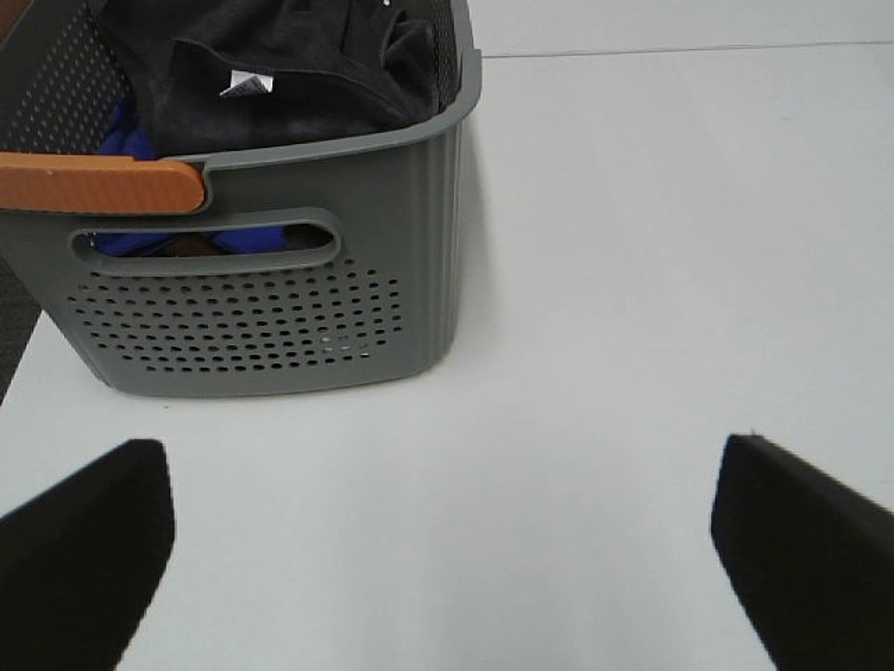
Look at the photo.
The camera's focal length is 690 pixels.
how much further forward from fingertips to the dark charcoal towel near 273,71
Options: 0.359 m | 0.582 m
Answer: 0.359 m
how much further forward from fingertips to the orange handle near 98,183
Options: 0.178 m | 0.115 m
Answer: 0.178 m
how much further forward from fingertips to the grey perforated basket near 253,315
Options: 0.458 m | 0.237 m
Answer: 0.237 m
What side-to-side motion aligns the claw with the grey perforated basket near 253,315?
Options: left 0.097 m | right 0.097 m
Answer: left 0.097 m
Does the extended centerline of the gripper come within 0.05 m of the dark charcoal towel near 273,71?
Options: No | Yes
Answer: No
